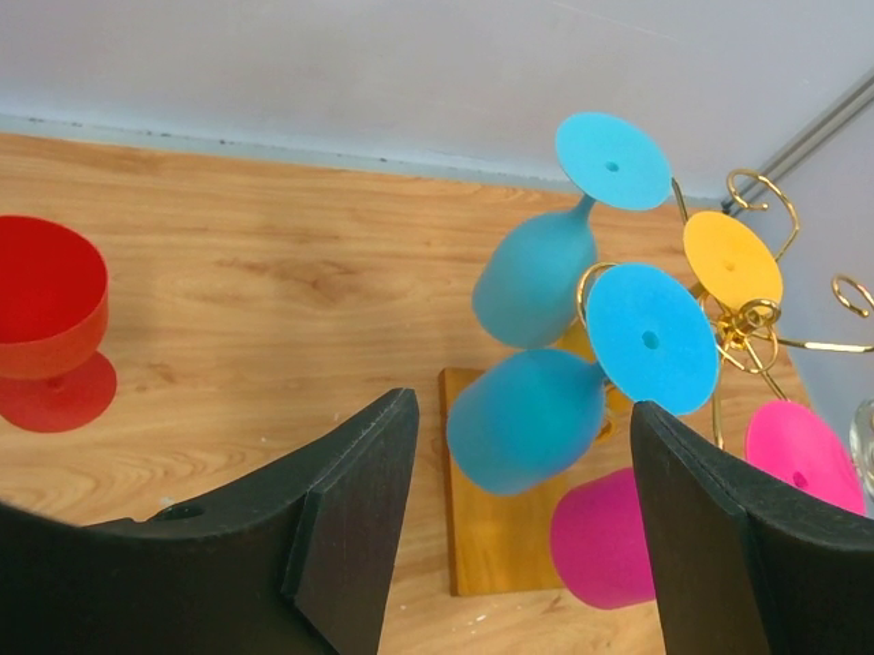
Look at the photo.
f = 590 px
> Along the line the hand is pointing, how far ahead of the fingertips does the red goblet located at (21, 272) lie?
Approx. 17.1 cm.
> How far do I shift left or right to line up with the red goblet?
Left 31.1 cm.
